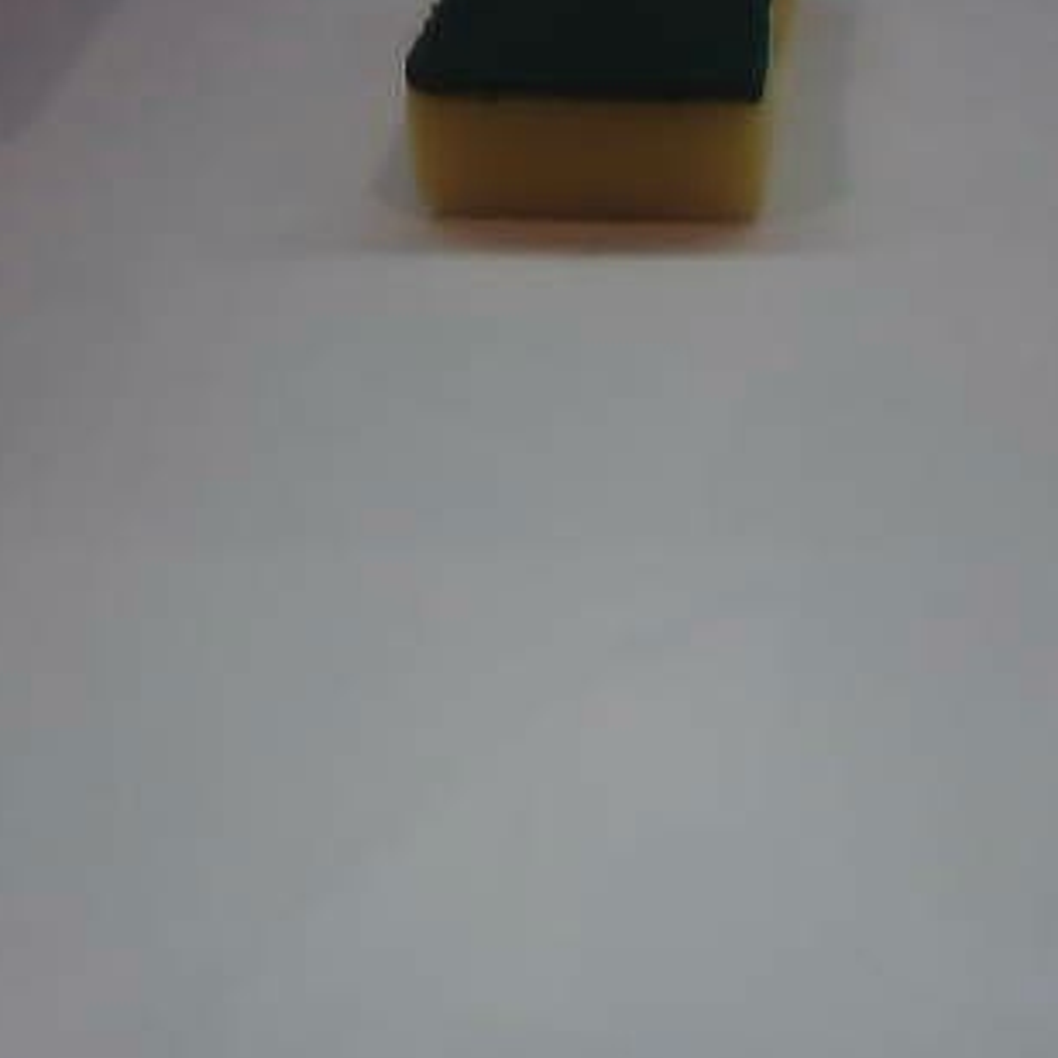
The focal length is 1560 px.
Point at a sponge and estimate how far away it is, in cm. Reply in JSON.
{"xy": [592, 53], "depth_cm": 30.5}
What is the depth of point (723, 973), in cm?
19.7
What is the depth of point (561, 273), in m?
0.304
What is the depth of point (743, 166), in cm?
30.2
